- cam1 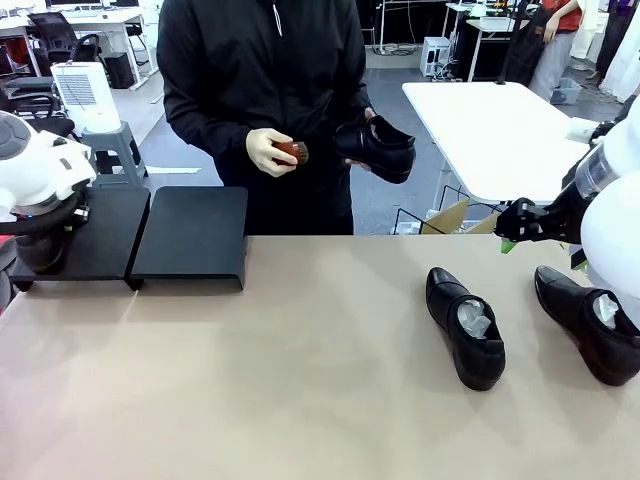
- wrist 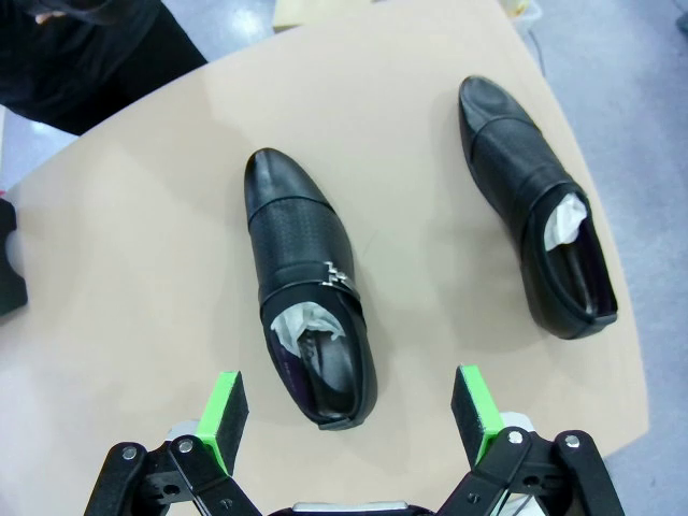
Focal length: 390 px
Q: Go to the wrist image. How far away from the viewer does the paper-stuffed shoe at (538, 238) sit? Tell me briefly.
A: About 0.281m from the camera.
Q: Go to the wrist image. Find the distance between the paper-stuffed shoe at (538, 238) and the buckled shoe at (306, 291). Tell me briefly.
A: Estimated: 0.186m.
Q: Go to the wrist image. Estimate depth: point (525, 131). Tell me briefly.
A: It's 0.325m away.
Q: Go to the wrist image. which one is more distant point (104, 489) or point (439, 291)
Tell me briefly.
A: Farther: point (439, 291)
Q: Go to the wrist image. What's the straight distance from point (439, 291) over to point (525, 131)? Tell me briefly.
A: ~0.177m
